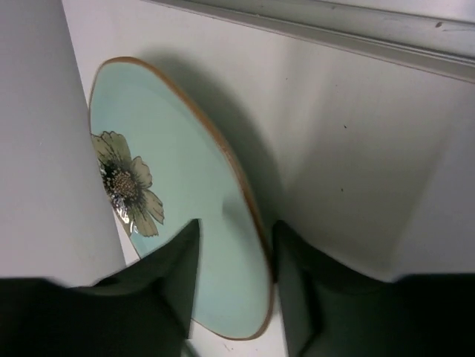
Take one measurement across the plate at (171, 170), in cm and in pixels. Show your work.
Real span ≈ 18.3 cm
Edges: (128, 57), (233, 338)
Span in pixels = √((233 - 128)² + (338 - 57)²) = 300 px
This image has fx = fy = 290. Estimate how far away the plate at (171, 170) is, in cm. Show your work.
Distance = focal length · real span / span in pixels = 290 · 18.3 / 300 = 17.7 cm
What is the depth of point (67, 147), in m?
0.374
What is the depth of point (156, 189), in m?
0.196
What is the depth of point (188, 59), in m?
0.147
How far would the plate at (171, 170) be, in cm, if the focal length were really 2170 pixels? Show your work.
Distance = focal length · real span / span in pixels = 2170 · 18.3 / 300 = 132.4 cm
